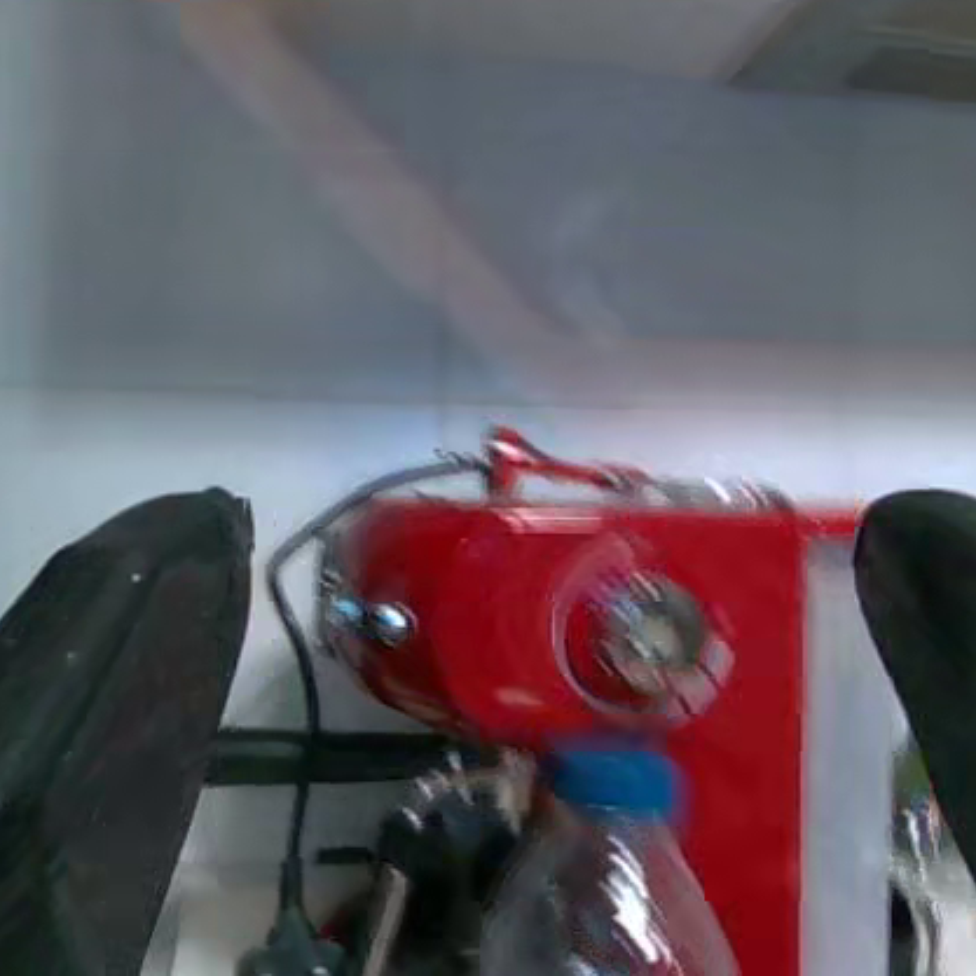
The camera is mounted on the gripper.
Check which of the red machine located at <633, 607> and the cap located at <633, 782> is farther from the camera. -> red machine
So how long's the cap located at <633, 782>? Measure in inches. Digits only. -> 1.3
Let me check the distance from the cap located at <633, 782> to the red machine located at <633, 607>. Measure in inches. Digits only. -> 6.2
